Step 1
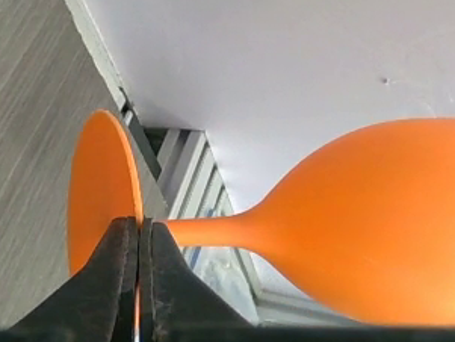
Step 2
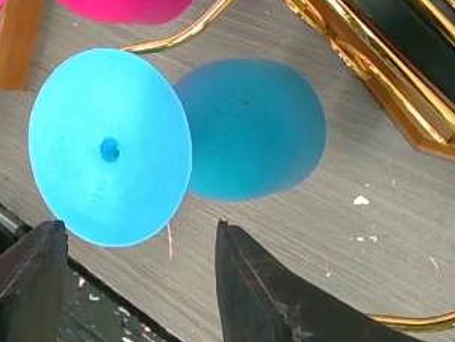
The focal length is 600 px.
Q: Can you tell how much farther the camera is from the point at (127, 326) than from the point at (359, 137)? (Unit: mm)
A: My estimate is 113mm.
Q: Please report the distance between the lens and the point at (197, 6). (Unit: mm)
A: Around 503mm.
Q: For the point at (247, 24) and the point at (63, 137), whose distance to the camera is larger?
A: The point at (247, 24) is farther.
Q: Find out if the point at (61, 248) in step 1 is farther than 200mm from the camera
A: Yep
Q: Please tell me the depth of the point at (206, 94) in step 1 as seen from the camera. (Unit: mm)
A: Around 413mm.
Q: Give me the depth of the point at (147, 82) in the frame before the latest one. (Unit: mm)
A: 415mm from the camera.
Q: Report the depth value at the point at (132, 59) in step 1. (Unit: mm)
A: Looks like 397mm.
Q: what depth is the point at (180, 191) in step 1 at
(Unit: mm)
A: 428mm or so.
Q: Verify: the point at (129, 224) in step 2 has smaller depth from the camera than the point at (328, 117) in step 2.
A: Yep
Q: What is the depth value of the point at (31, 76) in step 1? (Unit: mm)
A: Maybe 250mm.
